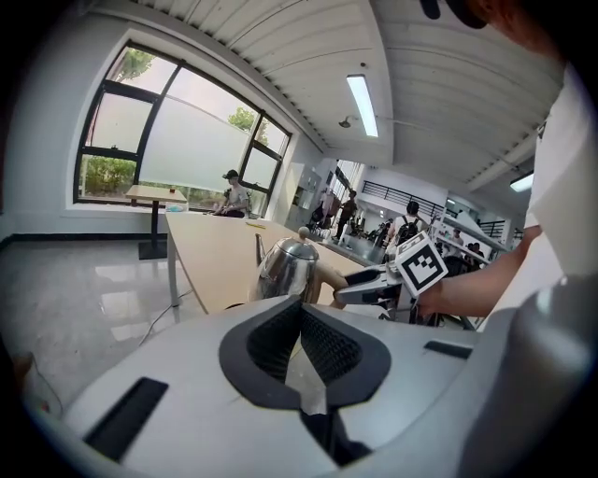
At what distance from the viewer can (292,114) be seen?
7.533 feet

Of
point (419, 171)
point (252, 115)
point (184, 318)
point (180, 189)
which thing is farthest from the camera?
point (419, 171)

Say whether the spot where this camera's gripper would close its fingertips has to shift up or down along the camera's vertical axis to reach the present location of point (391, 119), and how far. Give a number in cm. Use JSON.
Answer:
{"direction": "up", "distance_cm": 174.3}

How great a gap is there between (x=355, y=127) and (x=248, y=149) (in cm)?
216.2

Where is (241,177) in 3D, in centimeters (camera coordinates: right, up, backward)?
(-111.2, 113.5, -249.6)

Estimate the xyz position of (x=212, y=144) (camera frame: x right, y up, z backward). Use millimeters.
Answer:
(-1425, 1523, -1860)

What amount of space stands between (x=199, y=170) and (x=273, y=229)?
1.873m

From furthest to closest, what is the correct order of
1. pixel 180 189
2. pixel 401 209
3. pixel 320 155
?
pixel 401 209
pixel 320 155
pixel 180 189

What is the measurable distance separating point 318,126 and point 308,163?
3.178 ft

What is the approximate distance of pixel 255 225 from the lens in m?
1.091

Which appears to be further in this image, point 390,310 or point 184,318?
point 184,318

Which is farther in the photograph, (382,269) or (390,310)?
(382,269)

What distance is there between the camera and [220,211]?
2.122m

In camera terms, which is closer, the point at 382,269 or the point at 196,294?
the point at 382,269

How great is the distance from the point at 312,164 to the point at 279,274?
3930 millimetres

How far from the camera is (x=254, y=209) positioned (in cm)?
319.1

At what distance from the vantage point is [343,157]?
3466 mm

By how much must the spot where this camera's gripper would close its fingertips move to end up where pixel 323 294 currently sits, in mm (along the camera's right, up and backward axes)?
(83, -163, -388)

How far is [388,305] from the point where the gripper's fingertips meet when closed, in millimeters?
193

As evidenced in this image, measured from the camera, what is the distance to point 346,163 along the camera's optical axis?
4555 millimetres

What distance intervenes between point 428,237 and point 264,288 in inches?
11.55

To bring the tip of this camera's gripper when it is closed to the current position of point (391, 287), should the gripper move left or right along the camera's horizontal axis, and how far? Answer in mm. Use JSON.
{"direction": "right", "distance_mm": 137}

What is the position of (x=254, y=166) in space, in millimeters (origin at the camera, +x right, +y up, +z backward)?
(-912, 1435, -2645)

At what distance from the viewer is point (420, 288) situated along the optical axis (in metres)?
0.159

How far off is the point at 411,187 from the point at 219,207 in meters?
6.341

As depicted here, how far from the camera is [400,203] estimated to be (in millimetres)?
4576

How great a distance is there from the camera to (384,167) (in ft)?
9.758
